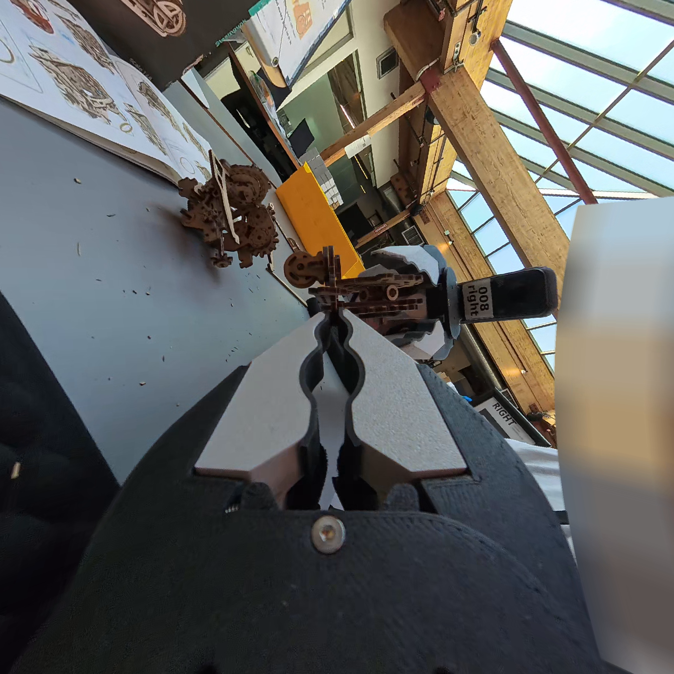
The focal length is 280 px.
Input: How much further away from here is the open instruction booklet located at [91, 84] than the grey table located at [109, 310] in mm? Digits only.
Output: 56
Input: Straight-line distance, the open instruction booklet located at [91, 84] to the grey table located at [109, 310] in mm? Digits only.
Output: 177
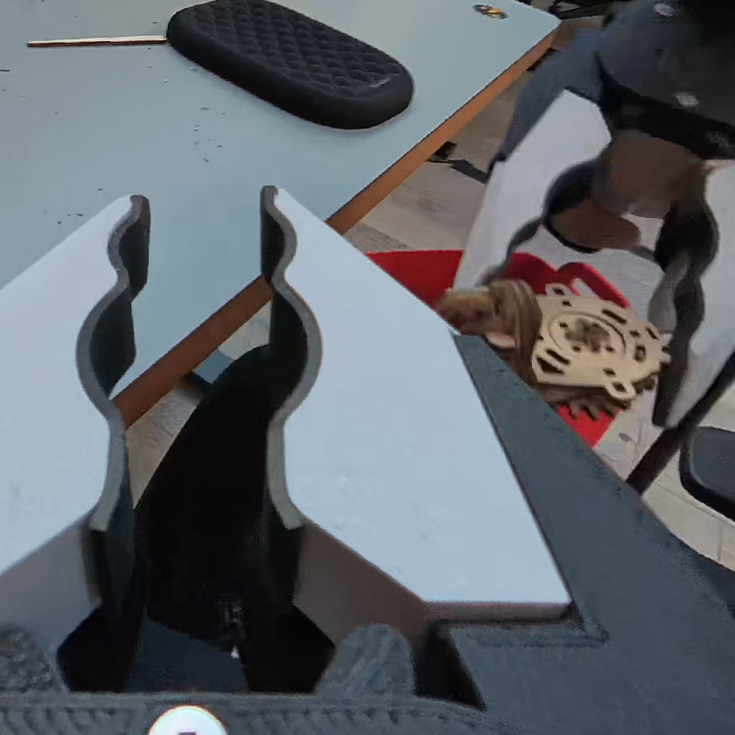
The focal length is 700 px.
Input: How much further away from here is the thin stick located at [97, 42] than point [658, 85] in mm? Digits only.
Output: 167
Input: Straight-line distance, point [58, 190] to the thin stick located at [97, 42] in mm? Digits only.
Output: 186
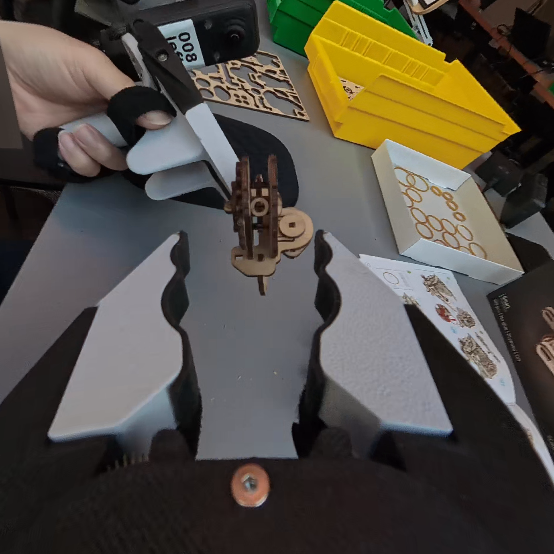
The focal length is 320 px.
Input: How much further away from here is the punched-out wooden sheet located at [254, 83] than the sub-assembly located at [258, 220] in mm? Digits only.
Output: 306
Input: Straight-line distance, the sub-assembly located at [258, 220] to the punched-out wooden sheet located at [254, 83] in mm? Digits only.
Output: 399
